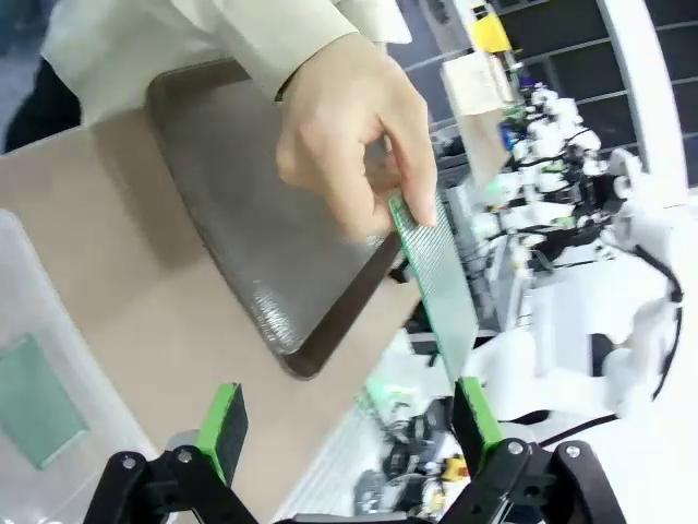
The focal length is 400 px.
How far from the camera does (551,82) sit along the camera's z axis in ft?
14.19

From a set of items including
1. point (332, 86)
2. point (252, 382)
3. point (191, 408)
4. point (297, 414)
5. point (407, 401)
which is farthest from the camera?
point (407, 401)

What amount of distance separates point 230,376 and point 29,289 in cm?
28.7

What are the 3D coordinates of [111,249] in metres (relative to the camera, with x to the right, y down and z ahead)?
(-0.272, -0.020, 0.393)

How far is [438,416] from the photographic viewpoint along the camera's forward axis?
122.3cm

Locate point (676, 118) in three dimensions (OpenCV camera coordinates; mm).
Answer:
(4141, -1879, 3481)

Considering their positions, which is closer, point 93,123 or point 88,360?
point 88,360

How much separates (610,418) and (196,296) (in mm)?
941

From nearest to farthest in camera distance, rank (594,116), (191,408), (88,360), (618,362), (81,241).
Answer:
1. (88,360)
2. (81,241)
3. (191,408)
4. (618,362)
5. (594,116)

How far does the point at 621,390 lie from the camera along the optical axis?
0.73 meters

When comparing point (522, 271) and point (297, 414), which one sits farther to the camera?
point (522, 271)

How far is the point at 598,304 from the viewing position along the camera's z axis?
123.91 inches

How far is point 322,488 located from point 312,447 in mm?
282

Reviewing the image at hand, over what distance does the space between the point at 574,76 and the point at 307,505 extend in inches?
212.08

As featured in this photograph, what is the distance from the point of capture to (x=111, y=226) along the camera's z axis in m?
0.40

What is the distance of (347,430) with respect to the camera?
913 mm

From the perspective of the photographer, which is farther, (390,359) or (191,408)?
(390,359)

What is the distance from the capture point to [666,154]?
3.78 metres

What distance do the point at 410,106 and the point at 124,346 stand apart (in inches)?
15.08

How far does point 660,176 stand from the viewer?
396.3 cm

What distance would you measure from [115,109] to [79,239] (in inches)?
7.59

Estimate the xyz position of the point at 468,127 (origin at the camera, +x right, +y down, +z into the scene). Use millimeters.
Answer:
(524, -619, 1625)

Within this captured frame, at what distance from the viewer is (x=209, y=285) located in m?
0.50
